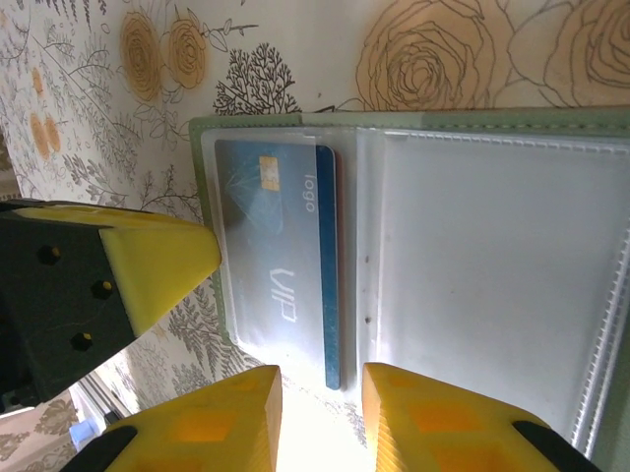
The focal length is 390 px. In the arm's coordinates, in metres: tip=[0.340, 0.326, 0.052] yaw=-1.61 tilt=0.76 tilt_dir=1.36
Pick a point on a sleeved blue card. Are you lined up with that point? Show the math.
Sleeved blue card: pixel (272, 246)
Where the gripper would land if it went straight down: (389, 332)
Offset right in the picture: about -0.048 m
Offset up in the picture: about 0.017 m
Picture right, in the arm's axes = (cos(yaw), sin(yaw)) = (cos(-1.61), sin(-1.61)) = (-0.039, -0.999)
Picture up, in the arm's axes = (-sin(yaw), cos(yaw)) = (0.999, -0.039)
Move = offset right * picture right + offset up * picture up = -0.048 * (-0.039, -0.999) + 0.017 * (0.999, -0.039) = (0.019, 0.047) m
Goal = tip + move = (0.340, 0.326) + (0.019, 0.047) = (0.359, 0.373) m
Distance to move = sqrt(0.019^2 + 0.047^2) = 0.051 m
Lined up (within 0.02 m)? 0.051 >= 0.02, so no
